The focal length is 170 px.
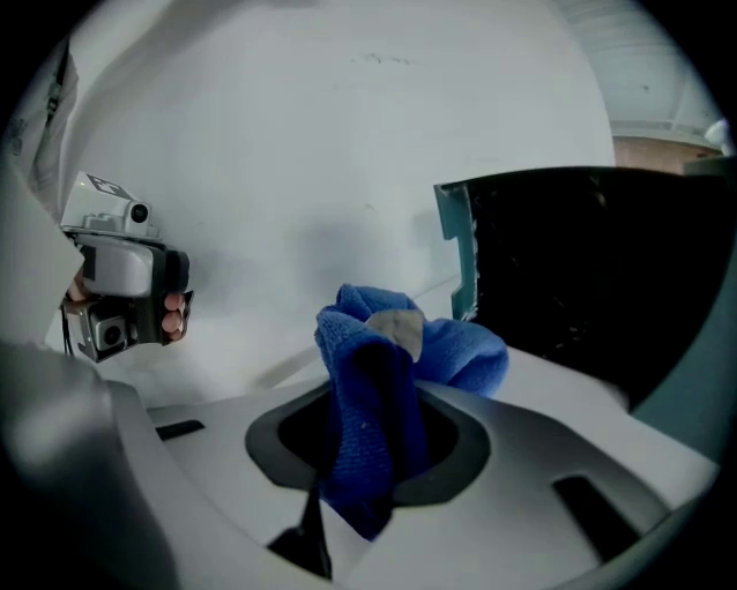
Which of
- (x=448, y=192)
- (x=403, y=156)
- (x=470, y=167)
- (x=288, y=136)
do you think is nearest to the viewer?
(x=448, y=192)

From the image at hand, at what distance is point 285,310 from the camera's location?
0.678ft

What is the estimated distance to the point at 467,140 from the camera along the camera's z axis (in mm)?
175

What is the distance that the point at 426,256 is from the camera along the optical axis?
23.0cm

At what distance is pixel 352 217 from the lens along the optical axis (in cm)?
18.7

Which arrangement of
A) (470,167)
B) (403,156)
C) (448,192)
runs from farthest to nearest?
(470,167) → (403,156) → (448,192)

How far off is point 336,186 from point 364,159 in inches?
1.72

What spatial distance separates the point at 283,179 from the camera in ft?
0.50

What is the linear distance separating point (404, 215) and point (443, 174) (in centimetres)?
7.9

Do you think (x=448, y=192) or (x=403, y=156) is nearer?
(x=448, y=192)

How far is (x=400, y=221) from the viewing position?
202 mm

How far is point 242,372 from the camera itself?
0.22 meters

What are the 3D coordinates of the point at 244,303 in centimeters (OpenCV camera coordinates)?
(-15.1, 1.0, 18.7)

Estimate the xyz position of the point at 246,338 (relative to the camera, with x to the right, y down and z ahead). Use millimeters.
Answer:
(-162, 59, 204)

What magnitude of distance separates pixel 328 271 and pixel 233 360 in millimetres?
192

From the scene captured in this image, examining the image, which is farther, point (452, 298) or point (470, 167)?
point (470, 167)

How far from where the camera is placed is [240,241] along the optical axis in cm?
16.4

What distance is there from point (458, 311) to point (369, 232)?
0.428 feet

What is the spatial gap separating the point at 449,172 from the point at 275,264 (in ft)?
0.82

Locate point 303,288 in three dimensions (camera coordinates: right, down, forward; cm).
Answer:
(-7.8, -0.8, 20.3)

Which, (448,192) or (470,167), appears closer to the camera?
(448,192)

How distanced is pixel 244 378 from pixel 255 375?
21mm

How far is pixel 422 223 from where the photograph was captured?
0.21m
